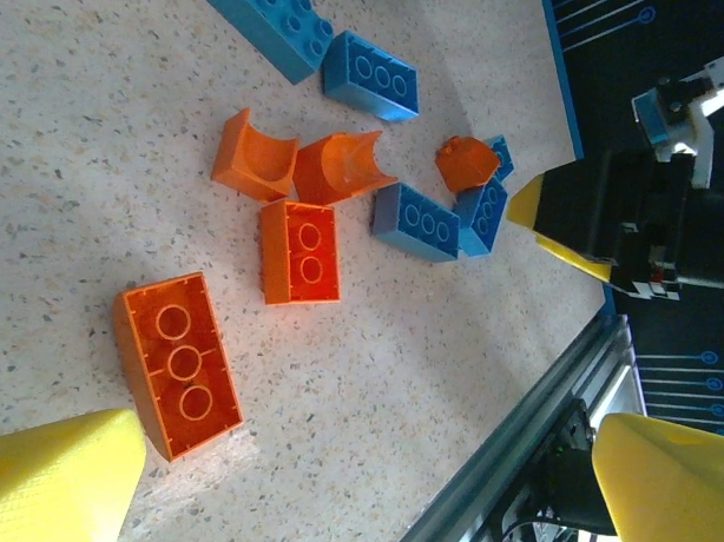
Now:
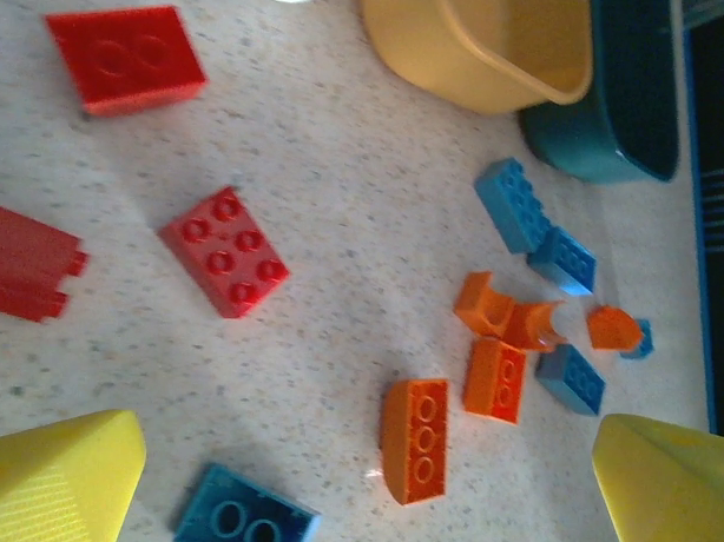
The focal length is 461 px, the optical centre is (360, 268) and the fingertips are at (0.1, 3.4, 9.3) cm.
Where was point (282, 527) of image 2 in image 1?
out of view
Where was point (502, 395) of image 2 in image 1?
[308, 269]
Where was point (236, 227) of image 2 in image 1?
out of view
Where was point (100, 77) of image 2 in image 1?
out of view
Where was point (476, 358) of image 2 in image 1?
[266, 232]
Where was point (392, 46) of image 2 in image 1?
out of view
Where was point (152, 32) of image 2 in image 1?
out of view
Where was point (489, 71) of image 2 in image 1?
out of view
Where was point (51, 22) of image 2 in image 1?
out of view
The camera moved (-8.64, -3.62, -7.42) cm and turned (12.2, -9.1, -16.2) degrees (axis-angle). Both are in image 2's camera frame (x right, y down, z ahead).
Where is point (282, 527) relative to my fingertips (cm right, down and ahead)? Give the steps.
Same point in image 1: out of view, so can't triangulate
Depth ~ 18.5 cm
Right of the camera = (x - centre x) * depth / focal length = (282 - 360) * 18.5 / 461 = -3.1 cm
Down from the camera = (y - centre y) * depth / focal length = (527 - 268) * 18.5 / 461 = 10.4 cm
Offset = (right, down, depth) - fingertips = (-3.1, 10.4, 18.5) - (0.1, 3.4, 9.3) = (-3.2, 7.0, 9.2) cm
Between the fingers? no
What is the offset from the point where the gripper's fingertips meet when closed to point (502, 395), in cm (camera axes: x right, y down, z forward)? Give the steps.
Same point in image 1: (308, 269)
Lens distortion: small
With the camera's turn undone = (308, 269) rotated by (-12.2, 9.1, 16.2) degrees = (368, 363)
Parallax in x = 368 - 502 = -134 px
Pixels from centre = 368 - 360 = 8 px
Depth = (focal length * move right - pixels from centre * move ahead) / parallax = (461 * (-8.64) - 8 * (-7.42)) / (-134) = (-3983.04 - (-59.36)) / (-134) = -3923.68 / (-134) = 29.3 cm
Right of the camera = (x - centre x) * depth / focal length = (502 - 360) * 29.3 / 461 = 9.0 cm
Down from the camera = (y - centre y) * depth / focal length = (395 - 268) * 29.3 / 461 = 8.1 cm
Offset = (right, down, depth) - fingertips = (9.0, 8.1, 29.3) - (0.1, 3.4, 9.3) = (8.9, 4.7, 20.0) cm
Between the fingers? no
